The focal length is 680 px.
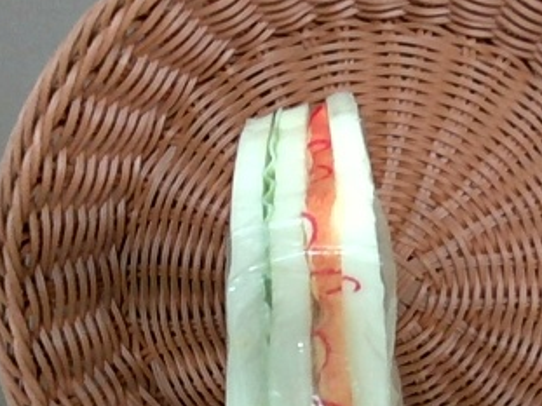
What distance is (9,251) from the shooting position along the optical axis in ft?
0.855

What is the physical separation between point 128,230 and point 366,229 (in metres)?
0.124

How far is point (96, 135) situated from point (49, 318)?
7.4cm

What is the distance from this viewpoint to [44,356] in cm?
27.3

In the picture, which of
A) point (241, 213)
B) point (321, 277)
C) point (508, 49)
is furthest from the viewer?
point (508, 49)

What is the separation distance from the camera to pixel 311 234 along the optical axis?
0.713 feet

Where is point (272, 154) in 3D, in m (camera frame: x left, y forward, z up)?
(-0.001, 0.239, 0.017)

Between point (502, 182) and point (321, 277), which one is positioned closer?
point (321, 277)

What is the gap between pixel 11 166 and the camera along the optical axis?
0.259m

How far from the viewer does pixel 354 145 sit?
0.236 metres

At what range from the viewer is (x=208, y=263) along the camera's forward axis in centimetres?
29.3

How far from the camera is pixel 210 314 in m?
0.295

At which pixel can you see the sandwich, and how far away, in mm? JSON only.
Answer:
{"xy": [311, 309], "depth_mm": 202}

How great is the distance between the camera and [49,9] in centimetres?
30.8

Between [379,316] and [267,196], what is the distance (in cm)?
5.8

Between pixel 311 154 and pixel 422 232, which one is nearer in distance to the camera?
pixel 311 154

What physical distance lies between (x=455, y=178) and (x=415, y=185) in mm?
17

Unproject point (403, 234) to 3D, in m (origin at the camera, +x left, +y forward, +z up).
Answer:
(-0.056, 0.280, -0.013)
